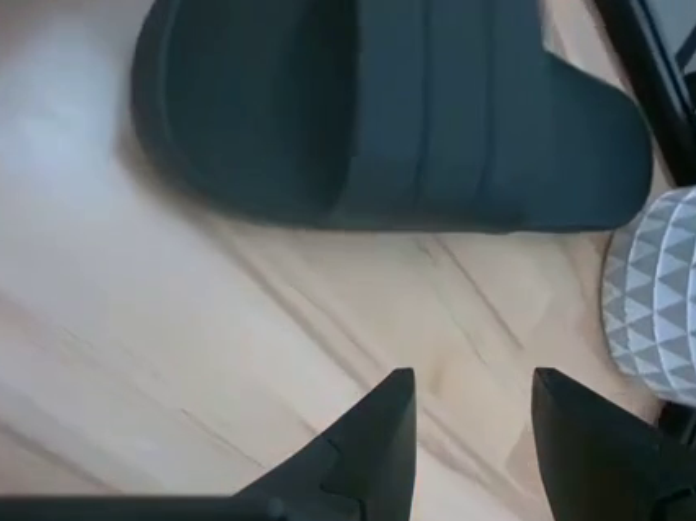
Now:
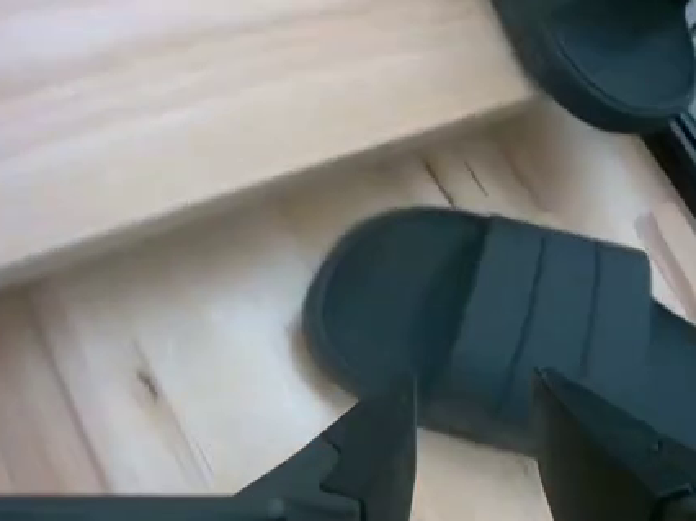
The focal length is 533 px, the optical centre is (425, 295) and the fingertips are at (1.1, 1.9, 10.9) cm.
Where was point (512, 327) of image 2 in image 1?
[414, 111]
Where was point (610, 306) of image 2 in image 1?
[509, 64]
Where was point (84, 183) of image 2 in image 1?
out of view
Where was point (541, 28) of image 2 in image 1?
out of view
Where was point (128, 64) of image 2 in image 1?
out of view
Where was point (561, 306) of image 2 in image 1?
[461, 73]
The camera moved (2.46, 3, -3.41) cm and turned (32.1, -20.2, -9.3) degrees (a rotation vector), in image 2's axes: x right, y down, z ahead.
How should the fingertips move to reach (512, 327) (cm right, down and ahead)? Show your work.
Match in image 1: (414, 111)
Lens distortion: small
Corrected for the turn = (414, 111) rotated by (-32.1, 20.2, 9.3) degrees = (617, 436)
Disparity in y = 436 - 327 = 109 px
Pixels from centre = 436 - 295 = 141 px
Depth = (focal length * move down - pixels from centre * move ahead) / disparity = (533 * 3 - 141 * (-3.41)) / 109 = (1599 - (-480.81)) / 109 = 2079.81 / 109 = 19.1 cm
Right of the camera = (x - centre x) * depth / focal length = (512 - 425) * 19.1 / 533 = 3.1 cm
Down from the camera = (y - centre y) * depth / focal length = (327 - 295) * 19.1 / 533 = 1.1 cm
From the fingertips = (right, down, depth) - fingertips = (3.1, 1.1, 19.1) - (1.1, 1.9, 10.9) = (2.0, -0.8, 8.2) cm
Between the fingers? no
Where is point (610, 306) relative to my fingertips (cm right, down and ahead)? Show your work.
Match in image 1: (509, 64)
Lens distortion: small
Corrected for the turn = (509, 64) rotated by (-32.1, 20.2, 9.3) degrees = (727, 403)
Disparity in x = 727 - 610 = 117 px
Pixels from centre = 727 - 425 = 302 px
Depth = (focal length * move right - pixels from centre * move ahead) / disparity = (533 * 2.46 - 302 * (-3.41)) / 117 = (1311.18 - (-1029.82)) / 117 = 2341 / 117 = 20.0 cm
Right of the camera = (x - centre x) * depth / focal length = (610 - 425) * 20.0 / 533 = 6.9 cm
Down from the camera = (y - centre y) * depth / focal length = (306 - 295) * 20.0 / 533 = 0.4 cm
From the fingertips = (right, down, depth) - fingertips = (6.9, 0.4, 20.0) - (1.1, 1.9, 10.9) = (5.8, -1.5, 9.1) cm
Between the fingers? no
